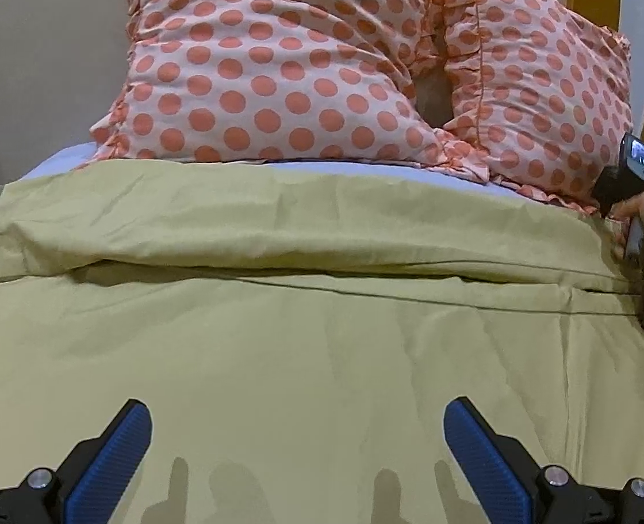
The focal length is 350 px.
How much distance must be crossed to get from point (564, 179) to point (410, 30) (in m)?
0.315

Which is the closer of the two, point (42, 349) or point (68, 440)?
point (68, 440)

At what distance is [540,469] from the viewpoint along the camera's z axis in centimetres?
6.4

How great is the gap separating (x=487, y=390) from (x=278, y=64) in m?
0.390

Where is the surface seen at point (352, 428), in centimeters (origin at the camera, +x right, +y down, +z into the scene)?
(1.4, 7.2, 14.1)

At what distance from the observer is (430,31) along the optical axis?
463 millimetres

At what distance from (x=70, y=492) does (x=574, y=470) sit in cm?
20.6

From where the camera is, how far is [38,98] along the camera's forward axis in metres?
0.449

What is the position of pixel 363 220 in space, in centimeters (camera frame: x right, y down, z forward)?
(3.4, -3.5, 28.8)

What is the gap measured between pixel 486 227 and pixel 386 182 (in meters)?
0.103

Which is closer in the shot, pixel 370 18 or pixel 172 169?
pixel 172 169

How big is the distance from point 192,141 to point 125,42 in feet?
1.029

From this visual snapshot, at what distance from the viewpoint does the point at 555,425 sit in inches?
5.66

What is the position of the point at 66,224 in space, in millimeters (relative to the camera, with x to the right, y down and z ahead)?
(-203, -37, 229)

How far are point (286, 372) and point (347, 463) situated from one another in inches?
2.14

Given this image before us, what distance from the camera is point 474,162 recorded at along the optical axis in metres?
0.459

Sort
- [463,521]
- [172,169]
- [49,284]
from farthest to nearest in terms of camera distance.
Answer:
[172,169], [49,284], [463,521]

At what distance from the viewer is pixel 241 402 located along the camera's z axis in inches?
5.73

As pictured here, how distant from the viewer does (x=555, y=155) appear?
16.46 inches

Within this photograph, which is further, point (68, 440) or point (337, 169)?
point (337, 169)

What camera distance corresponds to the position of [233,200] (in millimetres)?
276

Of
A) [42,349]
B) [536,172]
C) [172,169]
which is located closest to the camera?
[42,349]

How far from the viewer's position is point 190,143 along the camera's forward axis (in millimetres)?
362
